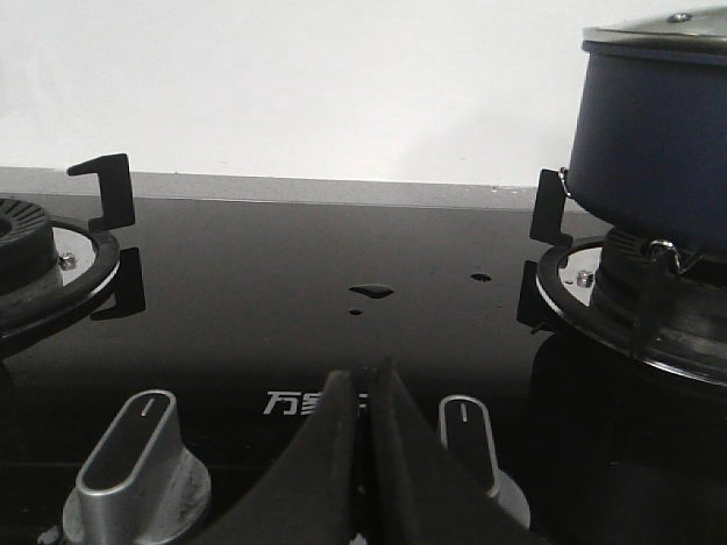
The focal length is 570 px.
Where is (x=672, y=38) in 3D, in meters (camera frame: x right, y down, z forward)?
(0.130, -0.098, 0.239)

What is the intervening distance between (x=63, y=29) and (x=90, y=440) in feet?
1.440

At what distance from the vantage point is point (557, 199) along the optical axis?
384mm

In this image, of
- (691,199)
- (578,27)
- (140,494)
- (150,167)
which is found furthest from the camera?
(150,167)

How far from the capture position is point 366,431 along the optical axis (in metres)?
0.106

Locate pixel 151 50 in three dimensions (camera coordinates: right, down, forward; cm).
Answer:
(-19.5, -20.4, 52.4)

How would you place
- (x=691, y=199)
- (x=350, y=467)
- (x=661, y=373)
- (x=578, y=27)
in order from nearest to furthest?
(x=350, y=467) → (x=691, y=199) → (x=661, y=373) → (x=578, y=27)

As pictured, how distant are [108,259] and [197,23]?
272 mm

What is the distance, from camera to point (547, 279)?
34.8 centimetres

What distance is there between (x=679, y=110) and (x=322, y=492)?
243mm

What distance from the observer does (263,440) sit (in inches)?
8.99

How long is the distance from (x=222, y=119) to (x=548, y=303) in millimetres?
368

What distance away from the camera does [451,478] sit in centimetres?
7.8

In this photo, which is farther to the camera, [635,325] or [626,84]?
[635,325]

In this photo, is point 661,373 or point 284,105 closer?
point 661,373

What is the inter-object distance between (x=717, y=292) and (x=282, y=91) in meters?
0.405

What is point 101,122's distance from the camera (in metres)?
0.554

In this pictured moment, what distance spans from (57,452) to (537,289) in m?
0.266

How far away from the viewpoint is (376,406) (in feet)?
0.328

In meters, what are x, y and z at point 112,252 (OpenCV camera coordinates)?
(-0.156, -0.012, 0.359)

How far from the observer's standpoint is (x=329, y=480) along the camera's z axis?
76mm

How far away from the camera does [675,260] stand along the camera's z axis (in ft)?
0.862
